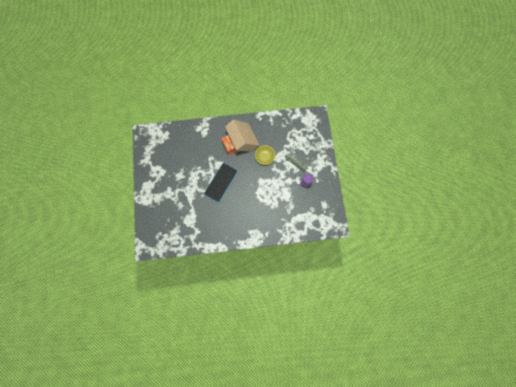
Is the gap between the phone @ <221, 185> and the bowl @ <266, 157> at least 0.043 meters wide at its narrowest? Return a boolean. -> True
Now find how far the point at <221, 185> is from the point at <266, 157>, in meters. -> 0.206
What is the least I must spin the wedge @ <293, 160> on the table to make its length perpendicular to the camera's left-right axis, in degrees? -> 51
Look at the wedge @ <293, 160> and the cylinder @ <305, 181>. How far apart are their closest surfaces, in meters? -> 0.025
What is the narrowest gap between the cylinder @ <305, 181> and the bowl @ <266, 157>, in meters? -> 0.128
